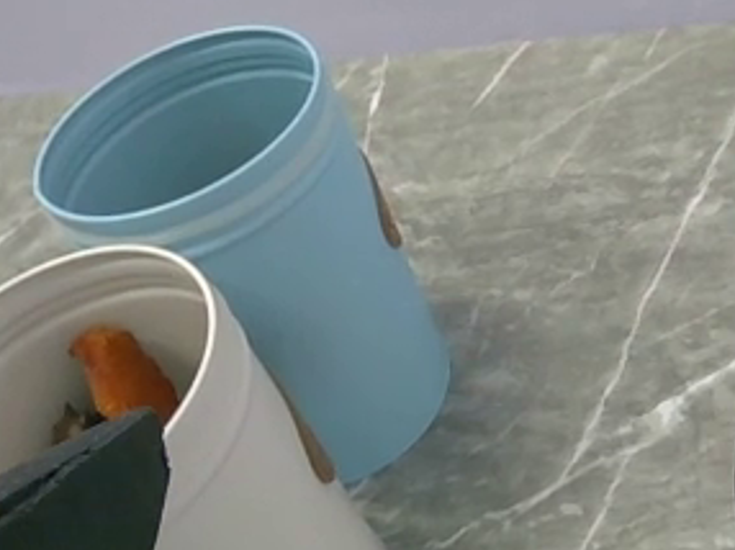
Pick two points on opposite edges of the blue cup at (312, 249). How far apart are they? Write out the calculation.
True size ≈ 17.7 cm
Edges: (116, 75), (449, 370)
Size in pixels = √((449 - 116)² + (370 - 75)²) = 445 px
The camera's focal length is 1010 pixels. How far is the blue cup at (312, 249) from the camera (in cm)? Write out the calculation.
Depth = focal length · true size / size in pixels = 1010 · 17.7 / 445 = 40.2 cm
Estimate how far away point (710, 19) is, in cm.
57.0
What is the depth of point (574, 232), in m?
0.484
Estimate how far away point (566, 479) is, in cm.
39.3
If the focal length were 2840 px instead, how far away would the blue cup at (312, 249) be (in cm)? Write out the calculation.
Depth = focal length · true size / size in pixels = 2840 · 17.7 / 445 = 113.0 cm
